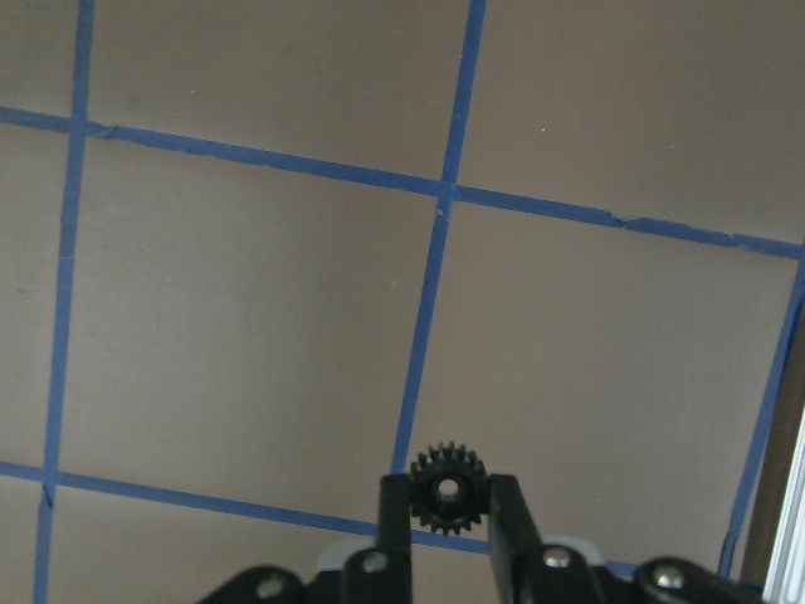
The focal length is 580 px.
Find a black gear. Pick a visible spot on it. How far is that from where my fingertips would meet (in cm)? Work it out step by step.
Where the fingertips would meet: pixel (449, 516), depth ≈ 16.0 cm
Black gear: pixel (448, 477), depth ≈ 15.4 cm
Forward = object depth - fingertip depth = 15.4 - 16.0 = -0.6 cm
Right of the fingertips ≈ -0.1 cm
Down from the fingertips ≈ -1.3 cm
Distance = sqrt(forward^2 + right^2 + down^2) = sqrt((-0.6)^2 + (-0.1)^2 + (-1.3)^2) = 1.4 cm
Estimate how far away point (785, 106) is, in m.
0.363
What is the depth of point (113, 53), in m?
0.362
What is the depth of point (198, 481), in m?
0.404
